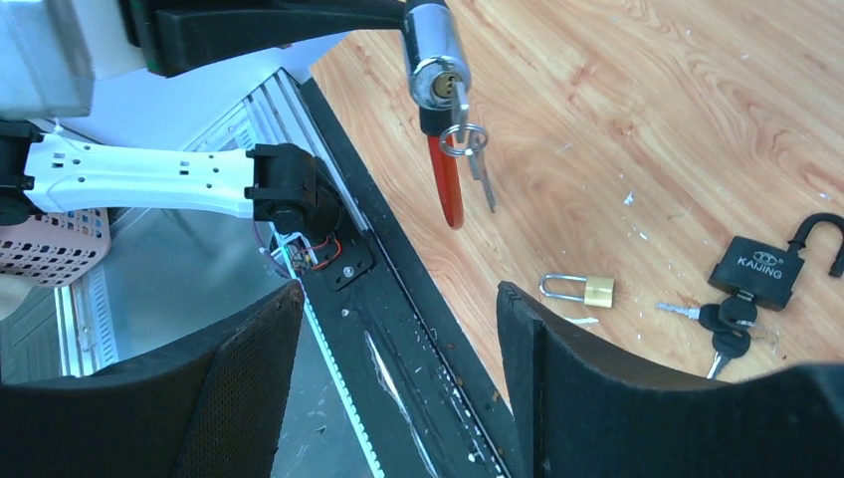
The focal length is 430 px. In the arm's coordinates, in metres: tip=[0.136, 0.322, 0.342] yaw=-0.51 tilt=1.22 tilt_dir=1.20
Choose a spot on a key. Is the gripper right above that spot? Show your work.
Key: at (731, 343)
Spot straight below the gripper: (532, 352)
Offset right in the image ~ 0.174 m
Offset up in the image ~ 0.002 m
Image right, in the arm's axes = (cos(yaw), sin(yaw)) = (cos(-0.51), sin(-0.51)) = (0.873, -0.488)
Image up, in the arm's axes = (-sin(yaw), cos(yaw)) = (0.488, 0.873)
Move = offset right * image right + offset up * image up = 0.174 * (0.873, -0.488) + 0.002 * (0.488, 0.873) = (0.153, -0.083) m
New position = tip + move = (0.136, 0.322) + (0.153, -0.083) = (0.289, 0.239) m
Length of the move = sqrt(0.153**2 + (-0.083)**2) = 0.174 m
Lined up (within 0.02 m)? 0.174 >= 0.02, so no
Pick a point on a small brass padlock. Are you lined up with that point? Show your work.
Small brass padlock: at (596, 298)
Spot straight below the gripper: (532, 352)
Offset right in the image ~ 0.069 m
Offset up in the image ~ 0.049 m
Image right, in the arm's axes = (cos(yaw), sin(yaw)) = (cos(-0.51), sin(-0.51)) = (0.873, -0.488)
Image up, in the arm's axes = (-sin(yaw), cos(yaw)) = (0.488, 0.873)
Move = offset right * image right + offset up * image up = 0.069 * (0.873, -0.488) + 0.049 * (0.488, 0.873) = (0.084, 0.009) m
New position = tip + move = (0.136, 0.322) + (0.084, 0.009) = (0.220, 0.331) m
Length of the move = sqrt(0.084**2 + 0.009**2) = 0.084 m
Lined up (within 0.02 m)? 0.084 >= 0.02, so no
